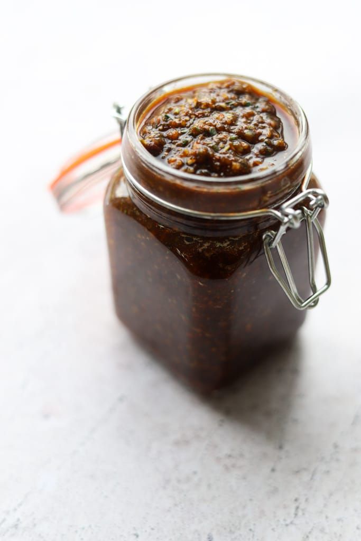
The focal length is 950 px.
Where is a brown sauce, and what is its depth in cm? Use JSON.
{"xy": [219, 130], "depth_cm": 35.8}
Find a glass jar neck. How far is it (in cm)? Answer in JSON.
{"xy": [209, 188], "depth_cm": 34.2}
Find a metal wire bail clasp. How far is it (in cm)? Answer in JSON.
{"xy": [293, 221], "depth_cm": 34.4}
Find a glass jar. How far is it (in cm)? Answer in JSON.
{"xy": [214, 251], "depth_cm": 35.6}
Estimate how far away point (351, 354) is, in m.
0.431
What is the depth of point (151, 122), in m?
0.371
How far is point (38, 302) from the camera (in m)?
0.454
